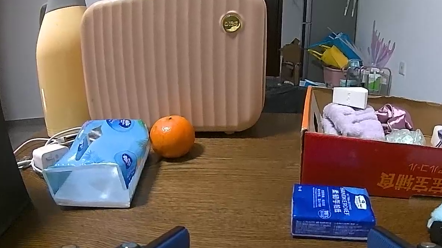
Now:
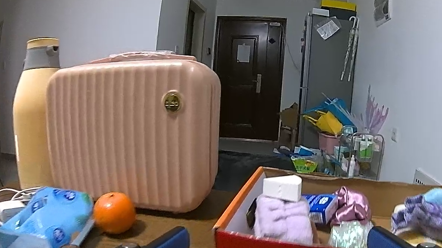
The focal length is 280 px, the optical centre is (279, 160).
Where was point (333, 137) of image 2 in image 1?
[339, 71]
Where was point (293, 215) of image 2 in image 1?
[366, 119]
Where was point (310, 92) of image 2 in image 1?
[313, 27]
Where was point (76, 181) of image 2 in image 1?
[120, 112]
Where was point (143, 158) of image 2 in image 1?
[199, 80]
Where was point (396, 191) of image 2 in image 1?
[429, 110]
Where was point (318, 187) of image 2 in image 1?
hidden
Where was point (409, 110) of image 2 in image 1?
[417, 45]
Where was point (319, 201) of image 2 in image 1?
hidden
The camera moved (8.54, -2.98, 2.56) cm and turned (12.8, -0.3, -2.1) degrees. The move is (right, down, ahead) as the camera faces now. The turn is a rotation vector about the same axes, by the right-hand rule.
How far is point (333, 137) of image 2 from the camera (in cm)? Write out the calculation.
In image 1: (339, 71)
Lens distortion: too large to triangulate
Depth by eye ~ 244.8 cm
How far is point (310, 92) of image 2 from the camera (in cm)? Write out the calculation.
In image 1: (313, 27)
Lens distortion: too large to triangulate
Depth by eye ~ 282.9 cm
